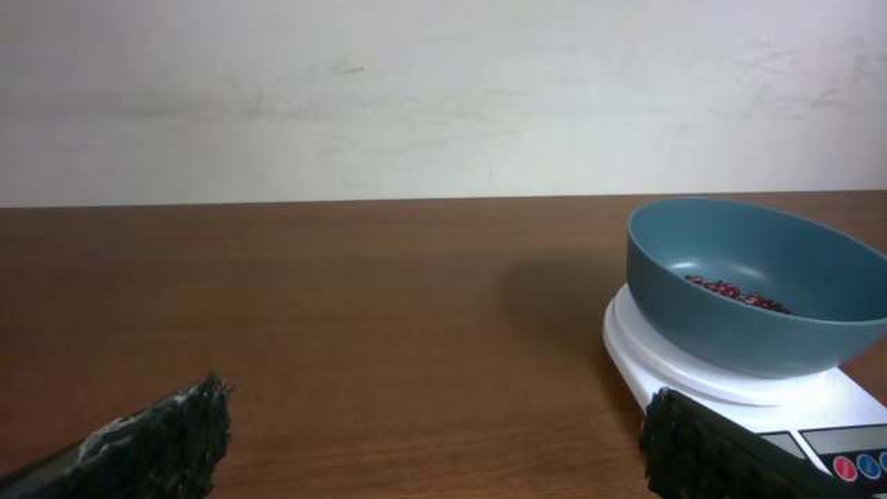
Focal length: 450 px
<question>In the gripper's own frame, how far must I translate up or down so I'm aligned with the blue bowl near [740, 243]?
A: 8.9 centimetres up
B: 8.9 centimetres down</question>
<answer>B</answer>
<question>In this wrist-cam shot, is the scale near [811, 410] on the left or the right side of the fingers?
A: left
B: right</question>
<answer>B</answer>
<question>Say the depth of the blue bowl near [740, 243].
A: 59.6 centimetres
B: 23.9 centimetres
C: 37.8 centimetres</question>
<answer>C</answer>
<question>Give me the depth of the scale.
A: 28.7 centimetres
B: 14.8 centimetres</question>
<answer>A</answer>
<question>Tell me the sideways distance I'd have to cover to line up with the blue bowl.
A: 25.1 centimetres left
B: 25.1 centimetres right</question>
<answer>B</answer>
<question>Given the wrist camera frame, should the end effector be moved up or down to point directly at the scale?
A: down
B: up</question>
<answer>A</answer>
